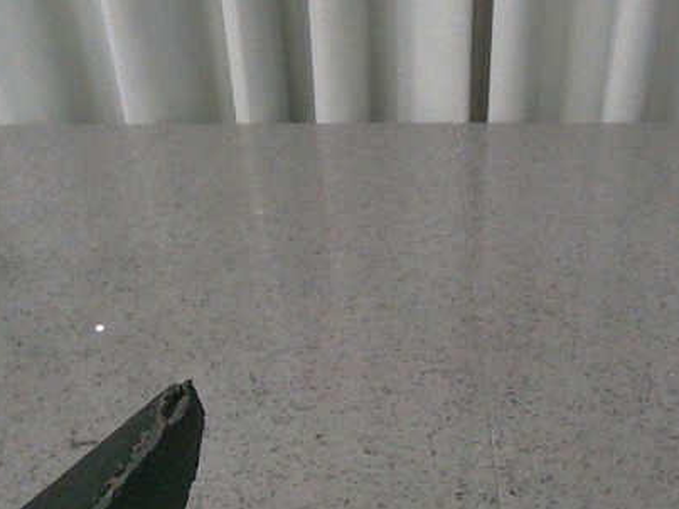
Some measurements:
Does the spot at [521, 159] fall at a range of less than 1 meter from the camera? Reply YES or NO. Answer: YES
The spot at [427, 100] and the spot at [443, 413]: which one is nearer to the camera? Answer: the spot at [443, 413]
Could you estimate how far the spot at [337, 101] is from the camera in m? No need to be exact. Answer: 0.69 meters
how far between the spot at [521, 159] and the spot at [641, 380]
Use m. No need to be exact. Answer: 0.30 meters
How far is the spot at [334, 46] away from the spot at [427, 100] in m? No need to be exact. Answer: 0.11 meters
